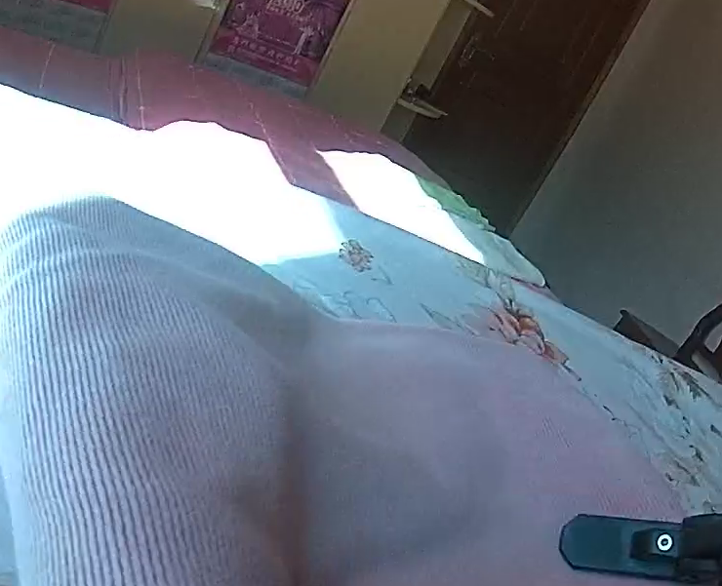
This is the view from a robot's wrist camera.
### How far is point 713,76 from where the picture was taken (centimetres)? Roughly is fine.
309 cm

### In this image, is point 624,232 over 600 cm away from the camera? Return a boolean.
False

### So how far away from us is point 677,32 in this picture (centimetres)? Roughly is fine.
333 cm

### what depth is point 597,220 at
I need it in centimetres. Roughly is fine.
358 cm

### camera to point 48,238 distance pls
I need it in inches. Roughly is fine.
8 in

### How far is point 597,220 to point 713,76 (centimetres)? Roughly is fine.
98 cm

